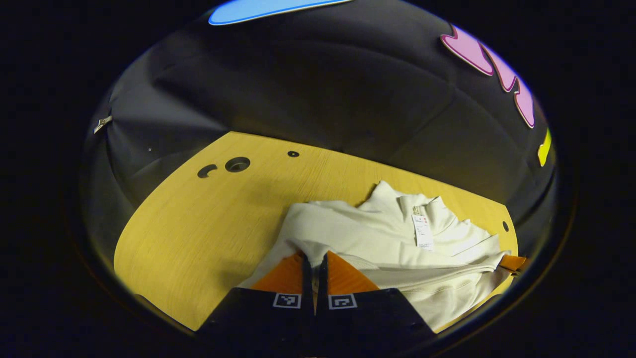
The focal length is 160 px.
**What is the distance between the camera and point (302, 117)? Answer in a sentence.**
Point (302, 117) sits about 30.5 cm away.

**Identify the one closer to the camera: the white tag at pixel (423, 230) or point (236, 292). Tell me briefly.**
Looks like point (236, 292).

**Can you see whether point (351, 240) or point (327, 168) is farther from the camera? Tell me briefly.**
Point (327, 168), by depth.

